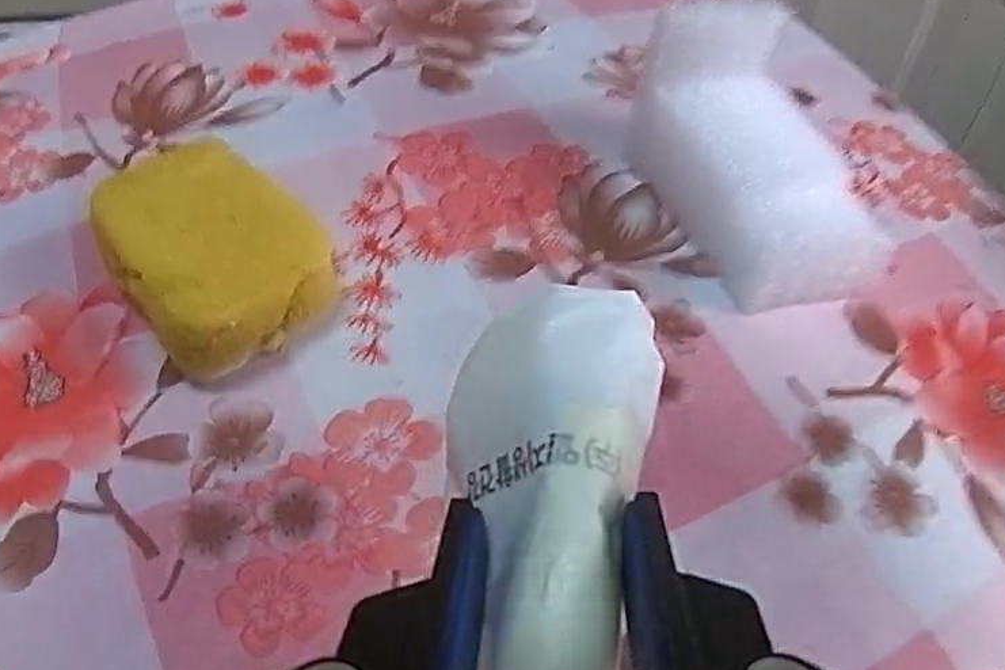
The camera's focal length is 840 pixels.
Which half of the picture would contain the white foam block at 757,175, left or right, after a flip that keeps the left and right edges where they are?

Right.

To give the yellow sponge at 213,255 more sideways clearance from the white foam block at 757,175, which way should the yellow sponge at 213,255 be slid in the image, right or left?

Left.

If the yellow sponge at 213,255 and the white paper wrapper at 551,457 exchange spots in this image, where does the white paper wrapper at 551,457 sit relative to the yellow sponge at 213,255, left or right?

Left.

